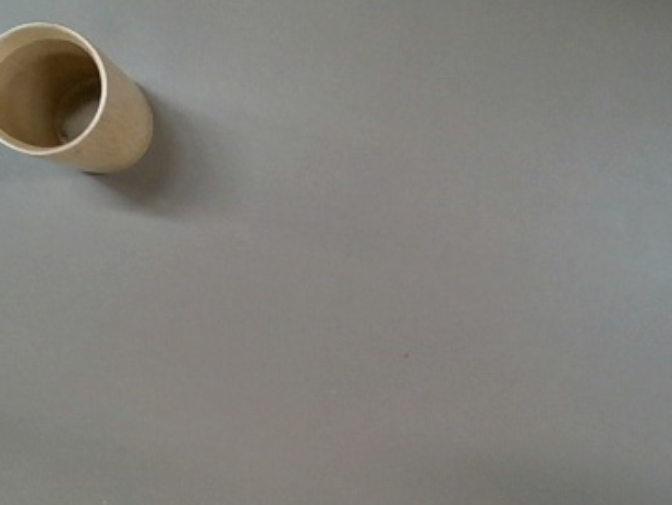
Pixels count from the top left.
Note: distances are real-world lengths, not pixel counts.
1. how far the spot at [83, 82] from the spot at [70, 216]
Approx. 10.5cm
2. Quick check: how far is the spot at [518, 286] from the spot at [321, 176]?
Approx. 18.0cm
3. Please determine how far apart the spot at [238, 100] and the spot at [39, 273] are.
Approx. 21.1cm
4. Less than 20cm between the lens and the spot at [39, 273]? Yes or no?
No
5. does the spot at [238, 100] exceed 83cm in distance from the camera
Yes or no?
No
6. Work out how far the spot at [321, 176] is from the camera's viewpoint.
Approx. 56.9cm
